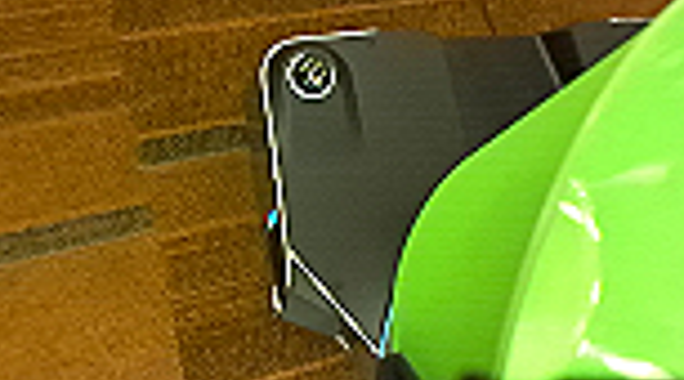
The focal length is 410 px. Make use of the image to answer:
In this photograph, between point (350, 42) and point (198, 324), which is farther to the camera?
point (198, 324)

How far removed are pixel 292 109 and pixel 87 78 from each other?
0.471m

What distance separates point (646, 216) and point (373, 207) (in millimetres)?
290

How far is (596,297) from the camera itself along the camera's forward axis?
16.8 centimetres

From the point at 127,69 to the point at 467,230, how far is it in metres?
0.759

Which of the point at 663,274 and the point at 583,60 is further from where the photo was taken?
the point at 583,60

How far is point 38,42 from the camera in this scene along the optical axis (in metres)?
0.695

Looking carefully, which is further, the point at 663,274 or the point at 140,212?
the point at 140,212

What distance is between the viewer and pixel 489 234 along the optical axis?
109mm

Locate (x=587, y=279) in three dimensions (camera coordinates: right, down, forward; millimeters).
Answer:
(102, 37, 168)

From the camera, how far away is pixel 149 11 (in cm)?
73.4

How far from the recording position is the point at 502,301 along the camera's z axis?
0.097 metres

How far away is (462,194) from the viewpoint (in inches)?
5.08

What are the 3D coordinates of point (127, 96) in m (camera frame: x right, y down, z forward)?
(-0.375, -0.164, 0.708)

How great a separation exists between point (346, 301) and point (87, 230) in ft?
1.643

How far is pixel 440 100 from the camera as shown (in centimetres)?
48.6

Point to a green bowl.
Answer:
(570, 243)

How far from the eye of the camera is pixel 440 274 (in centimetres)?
12.3
